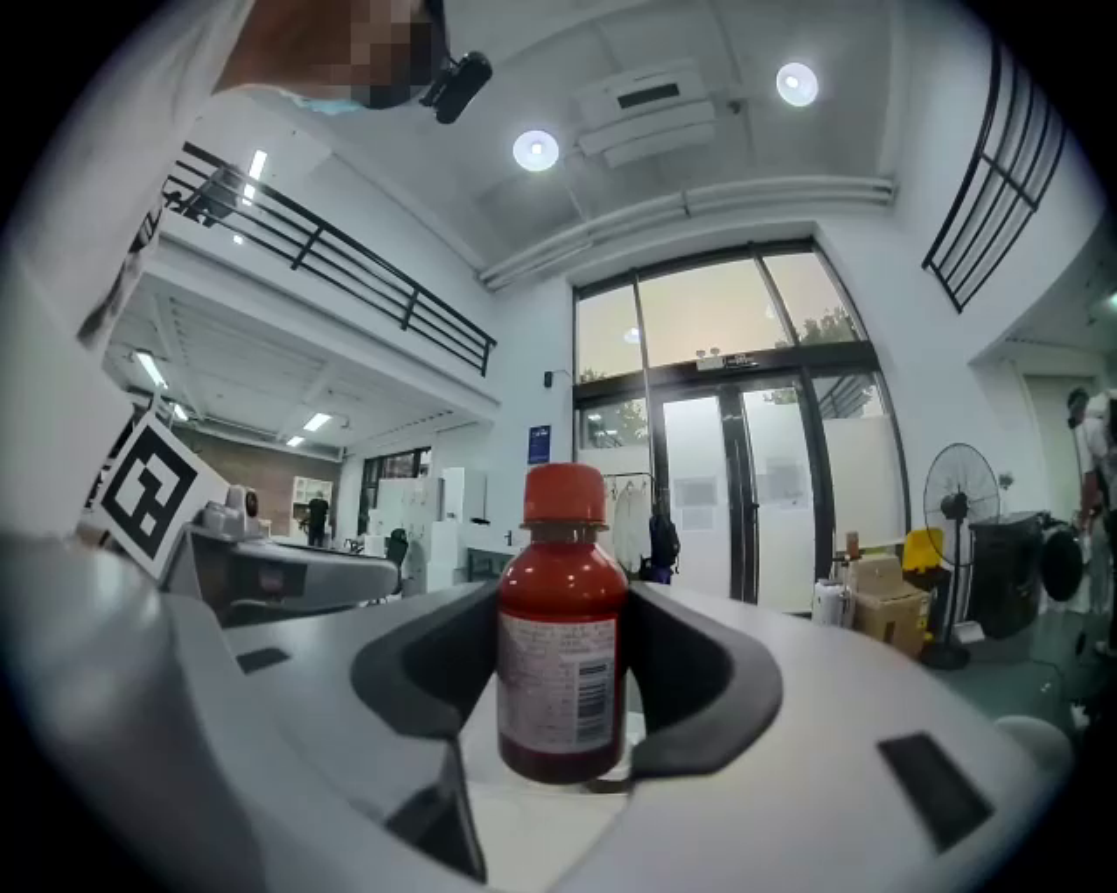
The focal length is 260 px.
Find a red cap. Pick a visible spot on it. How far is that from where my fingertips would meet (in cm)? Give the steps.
Where the fingertips would meet: pixel (546, 576), depth ≈ 10.7 cm
Red cap: pixel (564, 490), depth ≈ 9.6 cm
Ahead = object depth − fingertip depth = 9.6 − 10.7 = -1.1 cm
Right of the fingertips ≈ 0.8 cm
Down from the fingertips ≈ -3.9 cm
Straight-line distance = √(ahead² + right² + down²) = √((-1.1)² + 0.8² + (-3.9)²) = 4.1 cm
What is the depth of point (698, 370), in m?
2.604
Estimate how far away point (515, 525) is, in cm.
297.3
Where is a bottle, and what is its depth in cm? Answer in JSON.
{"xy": [561, 661], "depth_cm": 6.9}
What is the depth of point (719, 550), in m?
2.232
